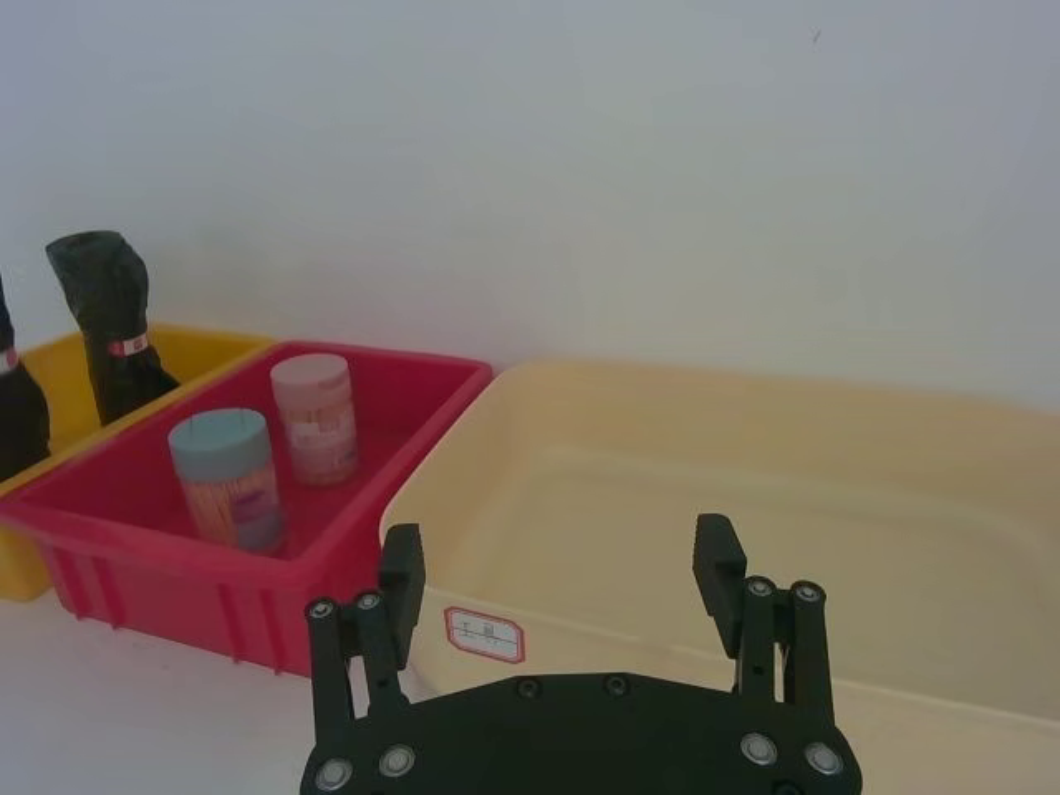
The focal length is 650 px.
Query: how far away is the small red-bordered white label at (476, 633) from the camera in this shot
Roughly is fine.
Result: 0.23 metres.
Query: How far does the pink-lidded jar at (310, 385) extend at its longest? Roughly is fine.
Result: 0.09 metres.
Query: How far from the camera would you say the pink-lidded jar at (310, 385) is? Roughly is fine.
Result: 0.41 metres.
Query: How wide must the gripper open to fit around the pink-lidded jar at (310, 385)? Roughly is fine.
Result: 0.04 metres.
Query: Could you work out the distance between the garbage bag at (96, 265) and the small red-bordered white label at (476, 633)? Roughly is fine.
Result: 0.36 metres.
